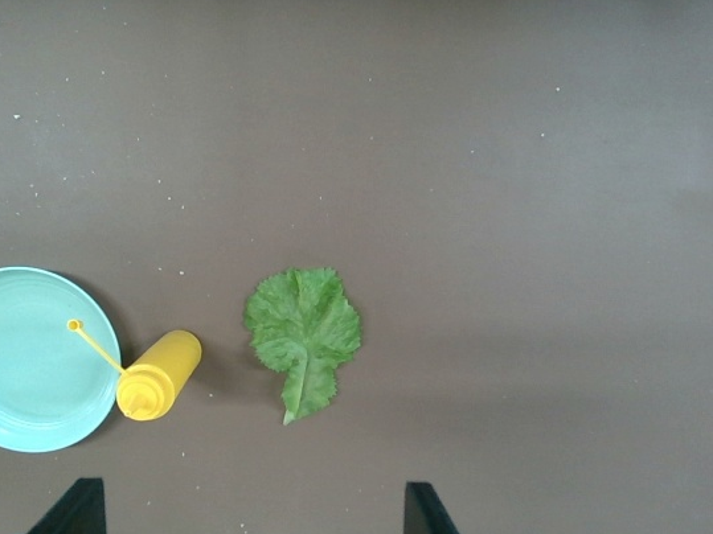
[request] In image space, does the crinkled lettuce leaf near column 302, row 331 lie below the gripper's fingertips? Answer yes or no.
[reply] No
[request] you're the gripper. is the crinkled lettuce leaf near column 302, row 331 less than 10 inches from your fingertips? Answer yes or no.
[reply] No
